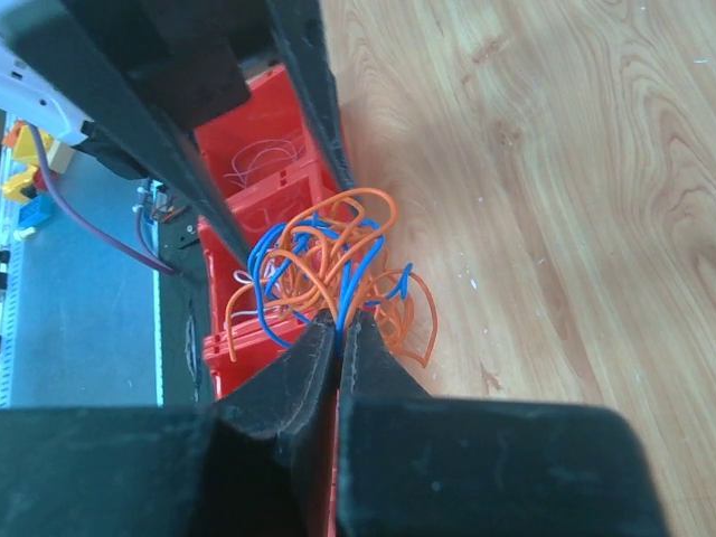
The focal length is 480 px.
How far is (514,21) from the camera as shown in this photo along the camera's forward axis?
16.29 inches

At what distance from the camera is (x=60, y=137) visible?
45.5 cm

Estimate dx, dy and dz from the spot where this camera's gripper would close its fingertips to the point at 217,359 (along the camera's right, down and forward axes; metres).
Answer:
(-0.113, 0.060, 0.256)

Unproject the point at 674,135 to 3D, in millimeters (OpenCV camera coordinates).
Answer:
(217, -91, 327)

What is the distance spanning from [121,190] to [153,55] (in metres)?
0.57

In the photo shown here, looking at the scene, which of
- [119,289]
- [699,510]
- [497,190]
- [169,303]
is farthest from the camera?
[119,289]

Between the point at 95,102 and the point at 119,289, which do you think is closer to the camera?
the point at 95,102

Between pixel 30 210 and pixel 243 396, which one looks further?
pixel 30 210

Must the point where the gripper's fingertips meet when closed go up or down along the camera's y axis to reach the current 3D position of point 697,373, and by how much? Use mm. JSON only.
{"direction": "down", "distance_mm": 47}

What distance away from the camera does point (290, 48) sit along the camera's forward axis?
17.5 cm

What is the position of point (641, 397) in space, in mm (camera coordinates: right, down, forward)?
(180, 82, 303)

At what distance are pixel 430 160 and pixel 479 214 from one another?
0.237 ft

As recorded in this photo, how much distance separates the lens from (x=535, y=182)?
1.218 ft

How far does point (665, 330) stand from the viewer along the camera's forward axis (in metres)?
0.30

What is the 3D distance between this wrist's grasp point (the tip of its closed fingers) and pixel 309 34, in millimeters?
107

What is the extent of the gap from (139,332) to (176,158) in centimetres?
46.1

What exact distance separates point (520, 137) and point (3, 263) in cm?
86.4

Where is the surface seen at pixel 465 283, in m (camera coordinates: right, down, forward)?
(0.086, 0.012, 0.383)

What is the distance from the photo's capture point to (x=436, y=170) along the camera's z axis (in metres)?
0.42

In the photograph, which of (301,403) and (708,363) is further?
(708,363)

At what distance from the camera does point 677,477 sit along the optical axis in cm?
28.4

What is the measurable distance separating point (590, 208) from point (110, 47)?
31.4cm

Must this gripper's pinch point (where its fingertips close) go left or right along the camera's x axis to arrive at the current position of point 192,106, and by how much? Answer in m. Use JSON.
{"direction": "left", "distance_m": 0.068}

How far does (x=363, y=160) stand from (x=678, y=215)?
10.47 inches

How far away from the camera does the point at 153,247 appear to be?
1.984ft

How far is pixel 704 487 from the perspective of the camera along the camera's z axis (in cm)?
27.7

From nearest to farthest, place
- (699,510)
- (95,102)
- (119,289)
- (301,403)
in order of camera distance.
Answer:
(301,403)
(95,102)
(699,510)
(119,289)
